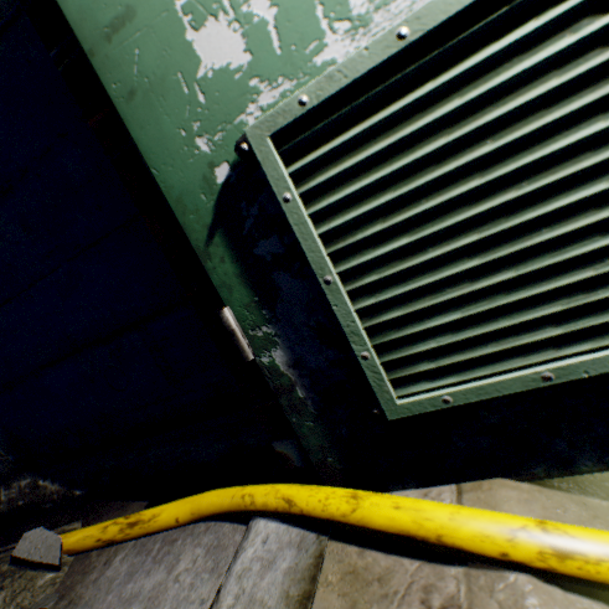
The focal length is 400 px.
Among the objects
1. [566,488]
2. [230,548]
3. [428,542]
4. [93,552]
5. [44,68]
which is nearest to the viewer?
[428,542]

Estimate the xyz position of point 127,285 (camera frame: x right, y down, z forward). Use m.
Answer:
(-0.63, -0.07, 1.37)

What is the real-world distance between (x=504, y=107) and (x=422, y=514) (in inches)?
27.5

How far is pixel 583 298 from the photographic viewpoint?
0.67 meters

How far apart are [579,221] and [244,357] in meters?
0.66

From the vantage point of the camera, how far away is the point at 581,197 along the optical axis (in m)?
0.62

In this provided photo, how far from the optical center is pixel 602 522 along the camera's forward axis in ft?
2.51

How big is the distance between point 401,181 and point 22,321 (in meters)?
1.64

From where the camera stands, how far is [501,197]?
2.14 feet

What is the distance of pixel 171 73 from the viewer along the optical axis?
737mm

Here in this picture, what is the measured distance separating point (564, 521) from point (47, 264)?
1688 millimetres

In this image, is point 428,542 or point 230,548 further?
point 230,548

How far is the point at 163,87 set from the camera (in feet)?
2.46

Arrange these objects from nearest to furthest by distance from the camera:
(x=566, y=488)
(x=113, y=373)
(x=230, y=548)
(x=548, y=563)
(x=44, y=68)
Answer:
(x=548, y=563) < (x=566, y=488) < (x=230, y=548) < (x=44, y=68) < (x=113, y=373)

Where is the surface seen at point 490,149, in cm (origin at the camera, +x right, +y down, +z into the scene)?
(28, -24, 63)

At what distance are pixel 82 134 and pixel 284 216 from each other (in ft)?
2.85

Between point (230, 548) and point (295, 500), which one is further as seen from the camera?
point (230, 548)

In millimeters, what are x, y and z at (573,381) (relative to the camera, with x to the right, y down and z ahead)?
(474, 137, 741)

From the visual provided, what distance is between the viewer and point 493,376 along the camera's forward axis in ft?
2.50

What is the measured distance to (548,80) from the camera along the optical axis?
59 centimetres

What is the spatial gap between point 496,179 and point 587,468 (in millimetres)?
577

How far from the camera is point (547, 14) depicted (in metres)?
0.56

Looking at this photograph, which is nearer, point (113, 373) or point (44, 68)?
point (44, 68)
